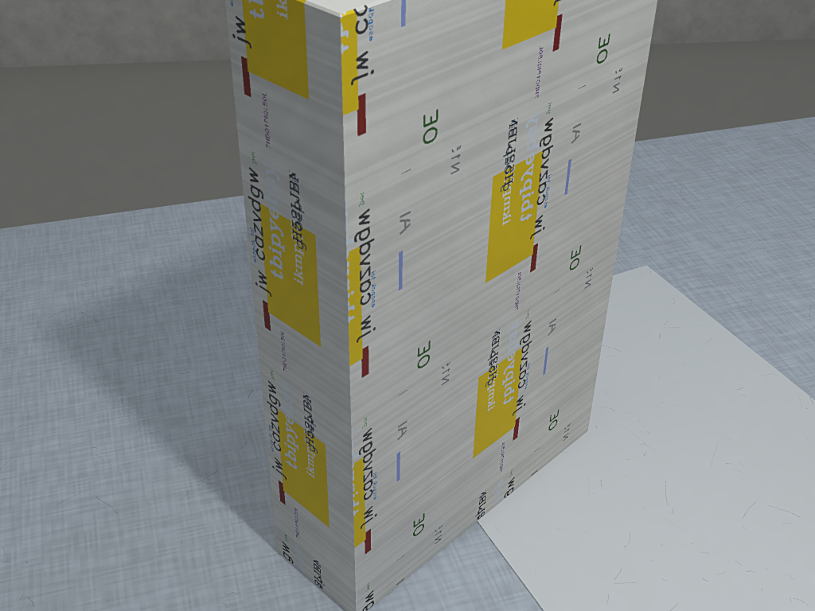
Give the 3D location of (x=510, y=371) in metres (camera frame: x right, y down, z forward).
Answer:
(0.050, 0.032, 0.491)

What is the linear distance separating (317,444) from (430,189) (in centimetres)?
12.8

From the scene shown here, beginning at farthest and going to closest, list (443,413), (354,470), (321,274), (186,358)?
(186,358) > (443,413) > (354,470) > (321,274)

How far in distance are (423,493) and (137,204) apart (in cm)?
213.5

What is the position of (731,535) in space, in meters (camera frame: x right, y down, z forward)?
(0.169, 0.121, 0.530)

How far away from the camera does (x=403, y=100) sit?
1.142 ft

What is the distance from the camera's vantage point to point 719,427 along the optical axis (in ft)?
1.959

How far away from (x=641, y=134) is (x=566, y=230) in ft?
8.088

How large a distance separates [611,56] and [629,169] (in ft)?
0.238

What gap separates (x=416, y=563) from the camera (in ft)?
1.658

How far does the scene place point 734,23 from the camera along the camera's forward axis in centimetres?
334.9

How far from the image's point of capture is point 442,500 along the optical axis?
0.496 metres

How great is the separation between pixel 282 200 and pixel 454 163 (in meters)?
0.066

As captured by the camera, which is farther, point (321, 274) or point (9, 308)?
point (9, 308)

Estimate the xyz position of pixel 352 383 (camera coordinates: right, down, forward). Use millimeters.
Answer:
(-22, 31, 398)

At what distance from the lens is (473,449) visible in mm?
498

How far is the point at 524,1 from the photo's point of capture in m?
0.373

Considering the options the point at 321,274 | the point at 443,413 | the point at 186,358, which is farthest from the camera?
the point at 186,358

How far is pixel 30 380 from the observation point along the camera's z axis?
0.625 meters

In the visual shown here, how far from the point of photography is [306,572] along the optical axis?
503 millimetres

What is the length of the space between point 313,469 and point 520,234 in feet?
0.455

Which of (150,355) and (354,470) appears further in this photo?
(150,355)
